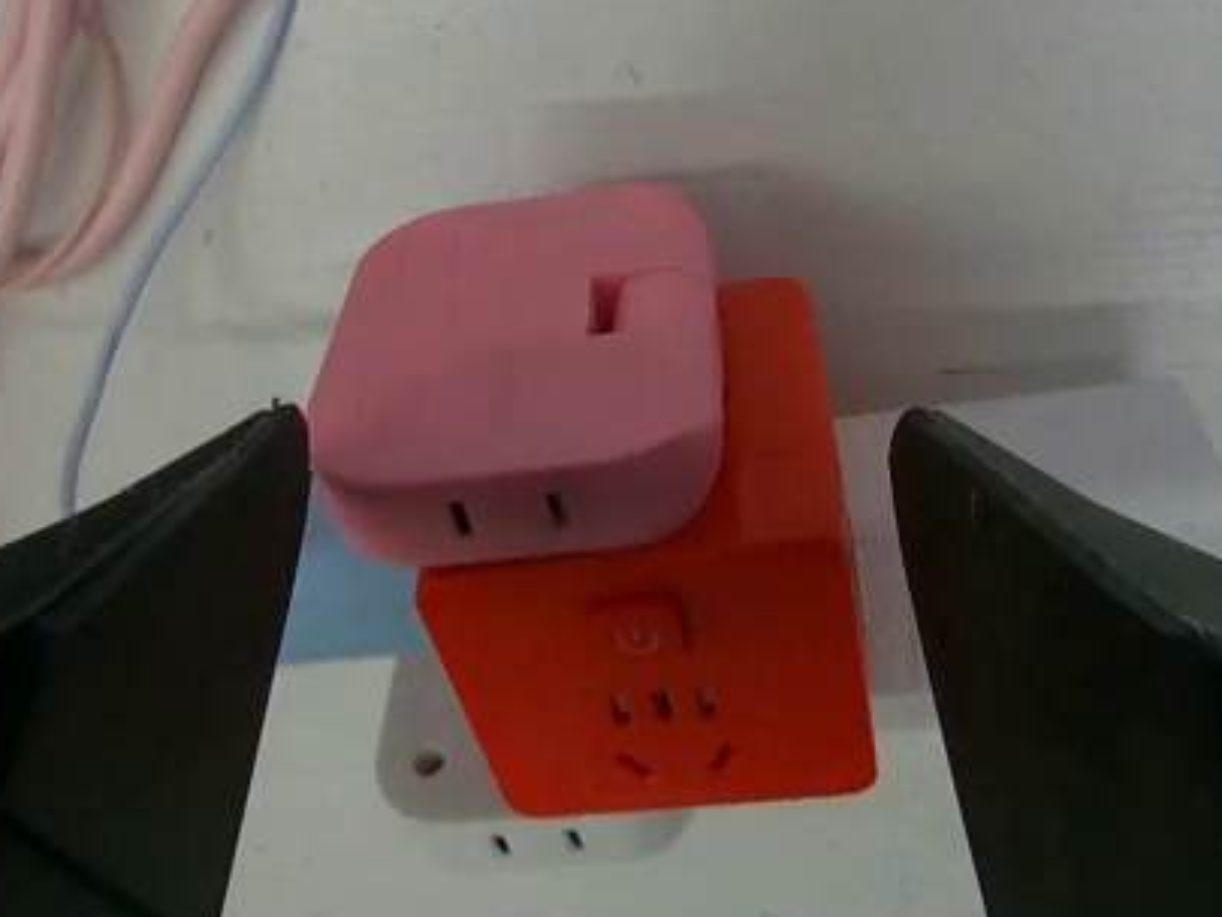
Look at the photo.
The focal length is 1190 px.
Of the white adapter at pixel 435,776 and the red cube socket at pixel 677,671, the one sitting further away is the white adapter.
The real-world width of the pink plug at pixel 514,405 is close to 0.056 m.
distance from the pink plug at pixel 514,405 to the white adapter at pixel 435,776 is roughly 0.084 m
